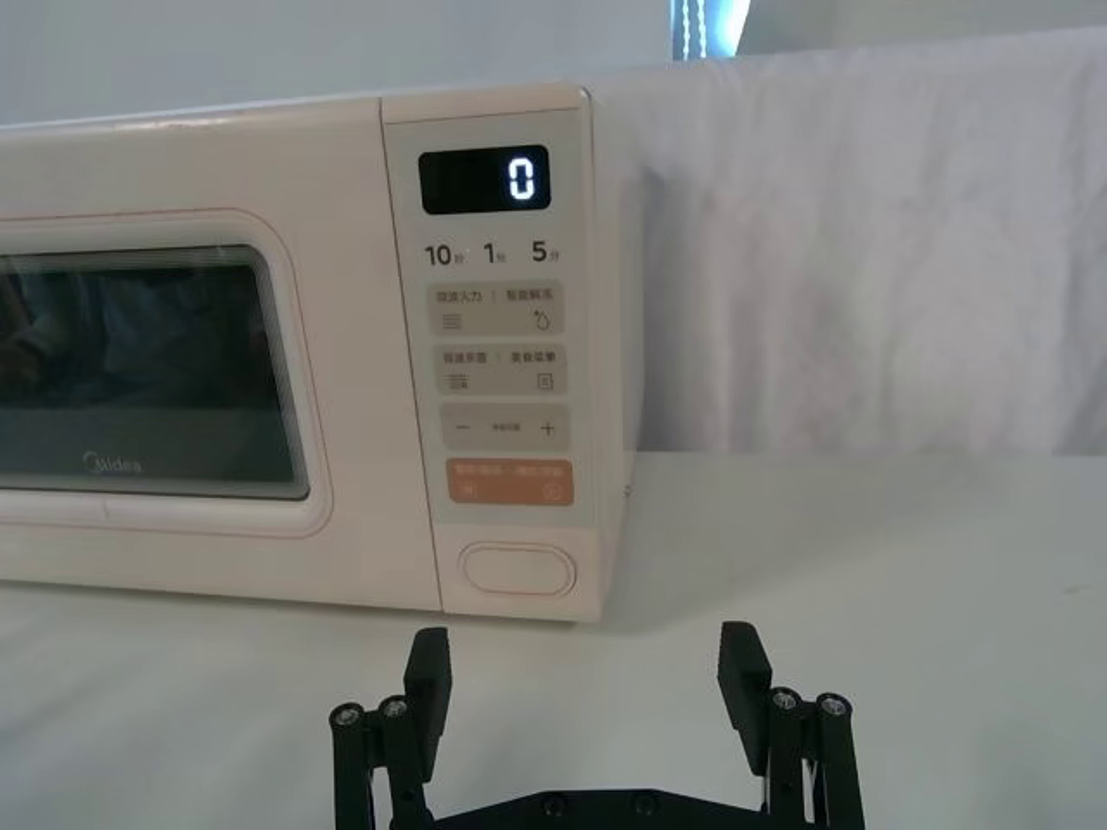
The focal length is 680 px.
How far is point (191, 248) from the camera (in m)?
0.300
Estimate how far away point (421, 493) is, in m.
0.320
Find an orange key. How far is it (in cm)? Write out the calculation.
Pixel: (514, 483)
Edges: (448, 482), (571, 482)
Size in pixels = 571 - 448 = 123 px
Physical size ≈ 5.7 cm
Distance from the camera = focal length × physical size / size in pixels = 680 × 5.7 / 123 = 31.5 cm
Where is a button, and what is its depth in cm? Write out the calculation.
Pixel: (514, 568)
Edges: (459, 568), (575, 568)
Size in pixels = 575 - 459 = 116 px
Physical size ≈ 5.7 cm
Distance from the camera = focal length × physical size / size in pixels = 680 × 5.7 / 116 = 33.4 cm
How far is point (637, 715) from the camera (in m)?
0.291
